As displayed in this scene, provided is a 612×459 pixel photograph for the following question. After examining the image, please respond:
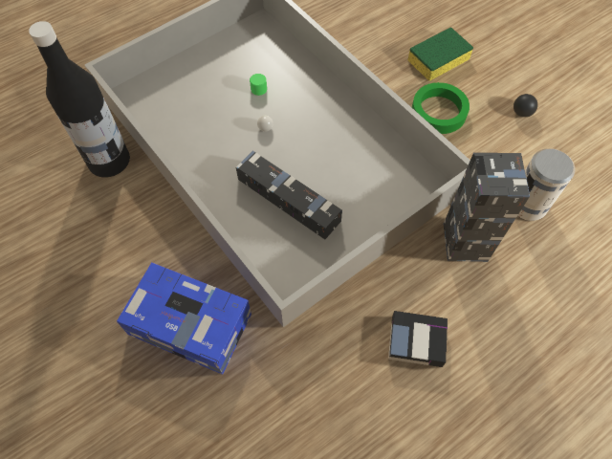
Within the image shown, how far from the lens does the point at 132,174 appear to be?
102.2 centimetres

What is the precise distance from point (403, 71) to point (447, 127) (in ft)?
0.555

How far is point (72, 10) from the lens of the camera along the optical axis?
1.223 m

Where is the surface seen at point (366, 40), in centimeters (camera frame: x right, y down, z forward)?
(12.4, -38.7, 117.8)

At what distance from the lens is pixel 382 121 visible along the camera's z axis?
3.521 ft

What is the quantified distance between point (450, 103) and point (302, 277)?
459mm

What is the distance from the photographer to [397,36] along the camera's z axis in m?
1.183

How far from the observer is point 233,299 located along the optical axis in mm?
842

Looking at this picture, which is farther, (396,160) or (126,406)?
(396,160)

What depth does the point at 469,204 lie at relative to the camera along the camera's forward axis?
0.808 metres

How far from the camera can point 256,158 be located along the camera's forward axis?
38.84 inches

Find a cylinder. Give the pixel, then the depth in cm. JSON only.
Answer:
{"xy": [258, 84], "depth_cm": 108.1}

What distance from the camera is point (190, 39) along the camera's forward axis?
1154mm

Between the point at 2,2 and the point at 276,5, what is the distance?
599 mm

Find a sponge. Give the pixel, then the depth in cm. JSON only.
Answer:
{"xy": [440, 54], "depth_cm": 111.4}

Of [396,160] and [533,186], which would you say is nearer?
[533,186]

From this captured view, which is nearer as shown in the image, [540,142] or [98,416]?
[98,416]

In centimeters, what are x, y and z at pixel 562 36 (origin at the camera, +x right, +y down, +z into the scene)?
(52.7, -39.6, 118.1)

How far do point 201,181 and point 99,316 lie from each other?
0.284m
